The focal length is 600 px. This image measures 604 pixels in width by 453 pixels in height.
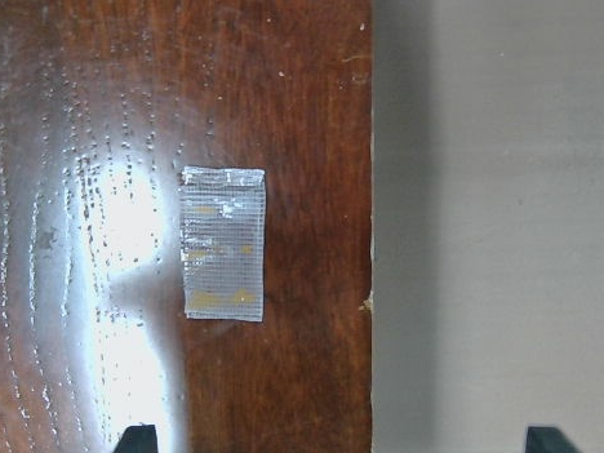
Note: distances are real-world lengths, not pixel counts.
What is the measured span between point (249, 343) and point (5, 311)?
0.10 metres

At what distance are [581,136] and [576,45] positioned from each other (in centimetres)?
6.1

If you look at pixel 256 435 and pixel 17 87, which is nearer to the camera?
pixel 17 87

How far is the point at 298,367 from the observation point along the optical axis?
9.40 inches

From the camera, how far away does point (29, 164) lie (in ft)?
0.73

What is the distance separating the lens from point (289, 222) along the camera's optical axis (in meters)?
0.23

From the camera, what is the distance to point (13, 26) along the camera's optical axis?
8.39 inches

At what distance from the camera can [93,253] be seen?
0.751ft

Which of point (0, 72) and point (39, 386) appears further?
point (39, 386)

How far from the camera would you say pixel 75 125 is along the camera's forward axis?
0.22 metres

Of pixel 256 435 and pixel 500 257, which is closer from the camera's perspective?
pixel 256 435

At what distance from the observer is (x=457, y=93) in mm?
422

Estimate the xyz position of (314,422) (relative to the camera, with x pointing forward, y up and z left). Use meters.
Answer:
(0.244, -0.081, -0.005)

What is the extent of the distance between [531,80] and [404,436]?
28.2 cm

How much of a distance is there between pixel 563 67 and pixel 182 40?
0.30 m

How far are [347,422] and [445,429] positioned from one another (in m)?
0.26

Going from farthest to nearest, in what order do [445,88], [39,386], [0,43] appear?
[445,88] → [39,386] → [0,43]

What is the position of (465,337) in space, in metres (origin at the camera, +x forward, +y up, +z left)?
(0.457, -0.084, -0.124)

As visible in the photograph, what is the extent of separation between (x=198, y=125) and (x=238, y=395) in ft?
0.36

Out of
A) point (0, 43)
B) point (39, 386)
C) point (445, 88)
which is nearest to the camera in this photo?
point (0, 43)

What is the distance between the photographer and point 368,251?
0.754 ft

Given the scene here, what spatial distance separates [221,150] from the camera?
222 millimetres

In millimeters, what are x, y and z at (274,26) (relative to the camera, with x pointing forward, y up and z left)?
(215, 71, 10)
